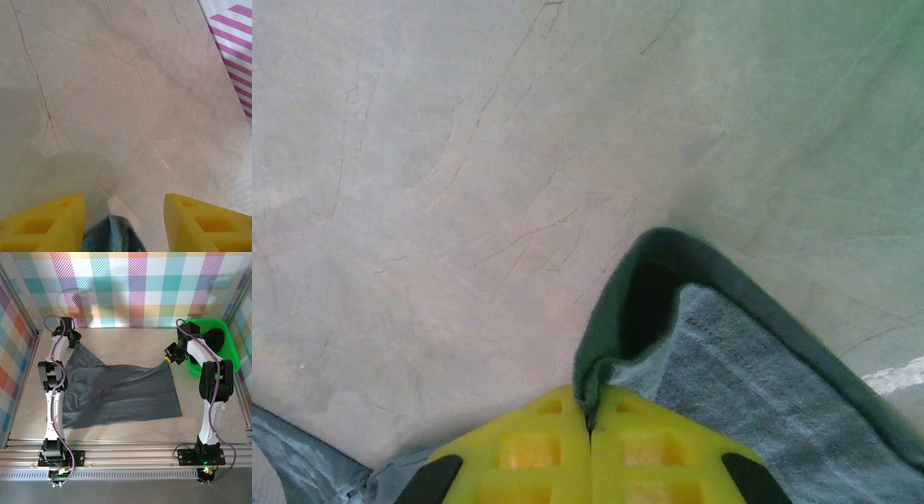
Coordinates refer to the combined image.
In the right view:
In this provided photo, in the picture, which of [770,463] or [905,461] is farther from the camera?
[770,463]

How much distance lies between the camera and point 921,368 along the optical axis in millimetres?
117

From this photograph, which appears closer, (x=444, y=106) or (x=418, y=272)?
(x=444, y=106)

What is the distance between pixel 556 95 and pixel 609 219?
0.146ft

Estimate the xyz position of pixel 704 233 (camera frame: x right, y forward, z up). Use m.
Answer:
(0.038, 0.129, 0.006)

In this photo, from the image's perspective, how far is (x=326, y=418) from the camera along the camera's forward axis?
33.4 cm

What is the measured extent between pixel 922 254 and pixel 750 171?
0.156ft

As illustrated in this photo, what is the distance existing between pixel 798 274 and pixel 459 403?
19.2 cm

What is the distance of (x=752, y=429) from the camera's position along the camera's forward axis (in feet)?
0.487

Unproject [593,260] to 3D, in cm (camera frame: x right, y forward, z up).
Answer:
(0.4, 15.2, -0.3)

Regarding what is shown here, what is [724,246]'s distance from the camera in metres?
0.128

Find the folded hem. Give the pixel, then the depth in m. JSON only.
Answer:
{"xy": [656, 306], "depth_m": 0.144}

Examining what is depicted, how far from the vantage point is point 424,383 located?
0.243m

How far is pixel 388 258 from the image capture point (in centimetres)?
20.7

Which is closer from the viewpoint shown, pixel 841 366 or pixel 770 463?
pixel 841 366

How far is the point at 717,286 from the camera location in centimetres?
13.4

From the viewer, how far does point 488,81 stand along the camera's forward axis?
0.141 meters
